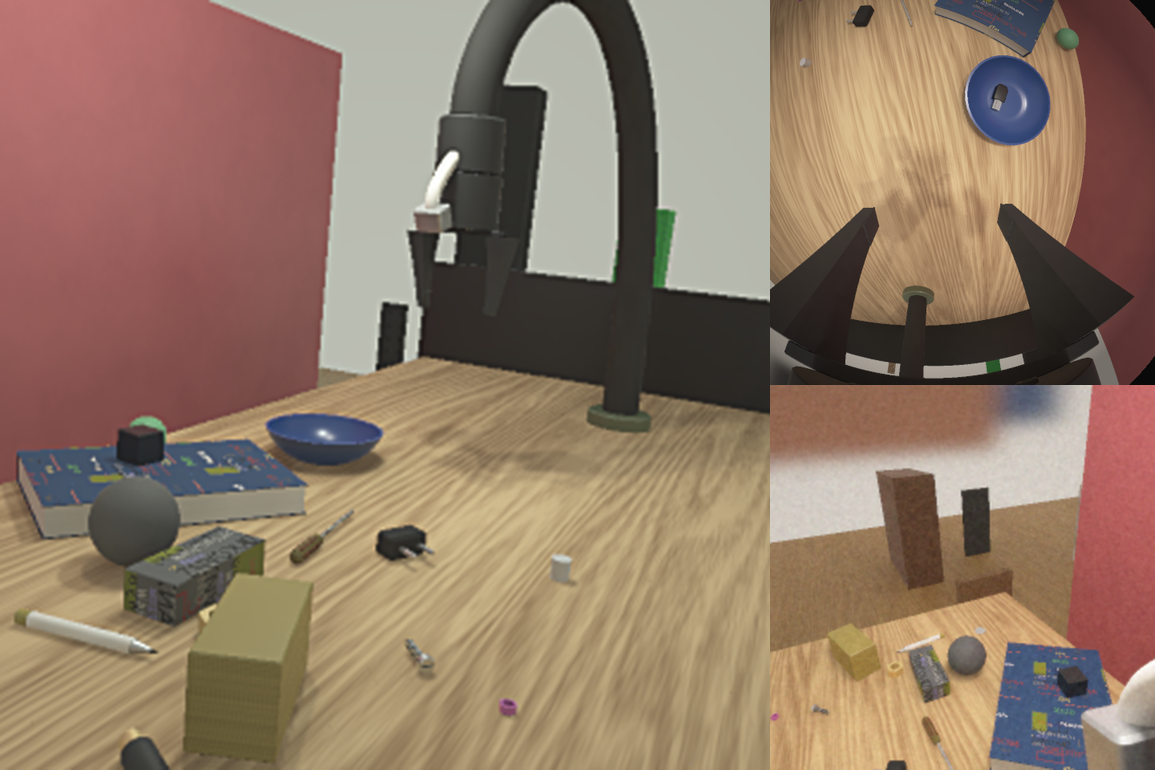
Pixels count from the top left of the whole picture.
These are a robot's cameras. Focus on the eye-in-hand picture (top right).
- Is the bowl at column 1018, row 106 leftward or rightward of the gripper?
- Right
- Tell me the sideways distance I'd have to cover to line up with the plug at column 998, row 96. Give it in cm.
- 8.9 cm to the right
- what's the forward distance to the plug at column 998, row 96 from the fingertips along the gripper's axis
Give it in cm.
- 15.6 cm
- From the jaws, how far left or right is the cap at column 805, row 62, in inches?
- 8.9 in to the left
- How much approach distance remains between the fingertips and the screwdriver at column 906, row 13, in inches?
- 6.7 in
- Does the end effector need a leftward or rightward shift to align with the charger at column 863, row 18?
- Left
